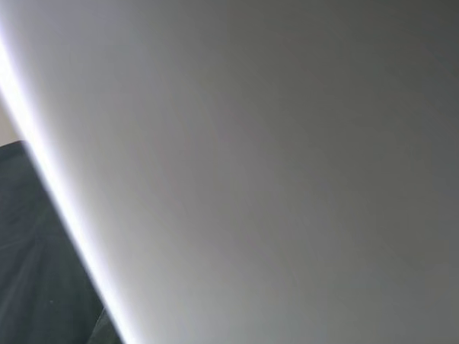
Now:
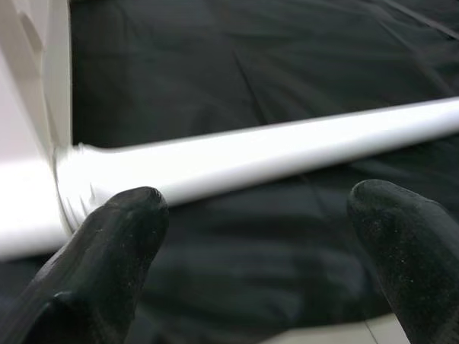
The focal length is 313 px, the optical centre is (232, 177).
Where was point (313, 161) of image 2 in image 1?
out of view
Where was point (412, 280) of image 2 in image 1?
on the gripper
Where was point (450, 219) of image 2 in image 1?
on the gripper
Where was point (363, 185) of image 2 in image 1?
on the gripper
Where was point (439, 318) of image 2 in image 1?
on the gripper
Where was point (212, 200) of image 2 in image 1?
out of view
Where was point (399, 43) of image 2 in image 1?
out of view
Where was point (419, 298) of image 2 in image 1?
on the gripper
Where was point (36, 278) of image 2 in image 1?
on the gripper
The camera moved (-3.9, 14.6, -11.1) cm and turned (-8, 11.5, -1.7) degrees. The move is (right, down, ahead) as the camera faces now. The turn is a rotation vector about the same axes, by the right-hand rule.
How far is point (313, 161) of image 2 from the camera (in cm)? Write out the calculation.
Same point in image 1: out of view, so can't triangulate
Estimated depth ~ 22.1 cm
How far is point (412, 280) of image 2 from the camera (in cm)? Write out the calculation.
Same point in image 1: it moves with the camera, so can't triangulate
Estimated depth ~ 7.0 cm
